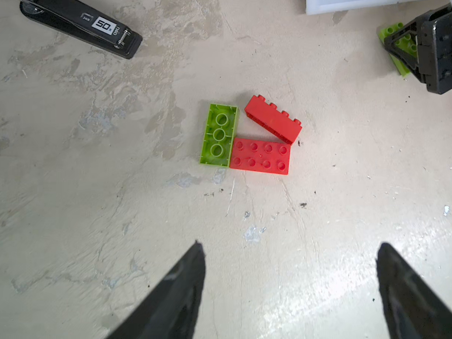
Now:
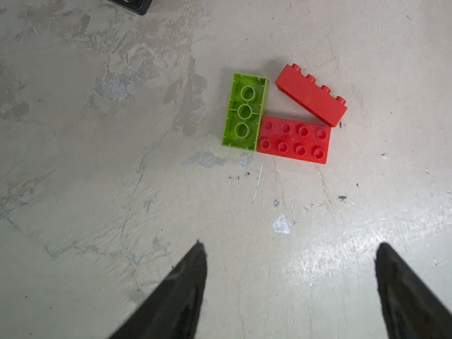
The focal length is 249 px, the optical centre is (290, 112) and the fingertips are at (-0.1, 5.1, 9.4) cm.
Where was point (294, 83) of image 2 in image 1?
[259, 110]
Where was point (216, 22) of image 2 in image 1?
[194, 64]
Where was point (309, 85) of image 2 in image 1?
[272, 110]
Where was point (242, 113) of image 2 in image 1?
[217, 136]
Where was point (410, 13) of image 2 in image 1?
[346, 56]
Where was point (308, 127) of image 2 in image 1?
[272, 145]
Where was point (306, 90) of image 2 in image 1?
[270, 115]
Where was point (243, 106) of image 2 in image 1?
[218, 130]
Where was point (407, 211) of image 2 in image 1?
[356, 212]
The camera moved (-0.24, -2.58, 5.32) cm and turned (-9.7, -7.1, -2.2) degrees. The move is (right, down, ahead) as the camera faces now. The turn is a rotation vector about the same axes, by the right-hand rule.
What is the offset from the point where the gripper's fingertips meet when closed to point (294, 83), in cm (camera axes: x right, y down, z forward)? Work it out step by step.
Match in image 1: (259, 110)
Lens distortion: small, but non-square pixels can throw off triangulation
Estimated depth ~ 21.3 cm
Right of the camera ~ 0.3 cm
Down from the camera ~ -2.3 cm
Offset = (right, down, depth) - fingertips = (0.3, -2.3, 21.3) - (-0.1, 5.1, 9.4) = (0.4, -7.4, 11.9) cm
Would closing now pinch that exact spot? no
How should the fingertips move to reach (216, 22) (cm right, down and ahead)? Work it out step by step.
Match in image 1: (194, 64)
Lens distortion: small
Without the rotation = (194, 64) rotated by (9.7, 7.1, 2.2) degrees = (227, 18)
Disparity in x = 227 - 216 = 11 px
Pixels from centre = 227 - 290 = -63 px
Depth = (focal length * move right - pixels from centre * move ahead) / disparity = (249 * (-0.24) - (-63) * 5.32) / 11 = (-59.76 - (-335.16)) / 11 = 275.4 / 11 = 25.0 cm
Right of the camera ~ -7.4 cm
Down from the camera ~ -8.4 cm
Offset = (right, down, depth) - fingertips = (-7.4, -8.4, 25.0) - (-0.1, 5.1, 9.4) = (-7.3, -13.5, 15.6) cm
Would closing now pinch that exact spot? no
